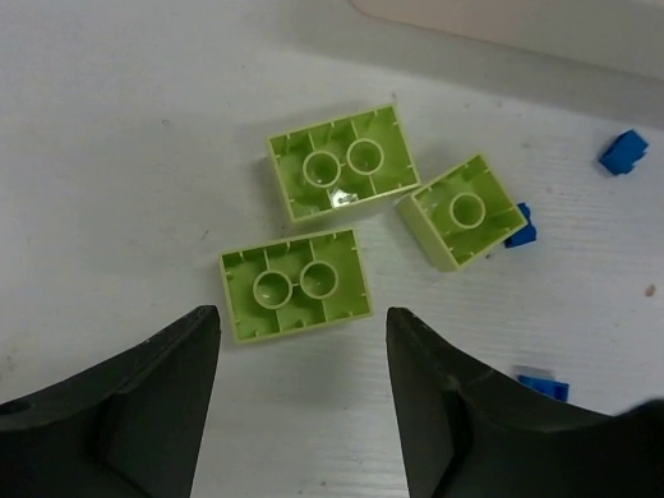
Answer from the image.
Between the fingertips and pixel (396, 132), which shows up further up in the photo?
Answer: In the photo, pixel (396, 132) appears further up.
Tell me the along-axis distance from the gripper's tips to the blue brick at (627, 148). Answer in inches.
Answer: Along the gripper's pointing direction, the blue brick at (627, 148) lies ahead of the fingertips by 3.2 inches.
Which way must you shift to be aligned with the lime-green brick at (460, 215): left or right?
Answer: To line up with the lime-green brick at (460, 215), the gripper must shift right.
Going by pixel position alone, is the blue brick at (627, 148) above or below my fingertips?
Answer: The blue brick at (627, 148) appears above the fingertips in the picture.
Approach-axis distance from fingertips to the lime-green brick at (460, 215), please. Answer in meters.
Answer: In the gripper's forward direction, the gap from the tips to the lime-green brick at (460, 215) measures 0.047 meters.
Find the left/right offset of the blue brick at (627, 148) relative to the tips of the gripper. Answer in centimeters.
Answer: The lateral shift required before the jaws line up with the blue brick at (627, 148) is 12.7 centimeters to the right.
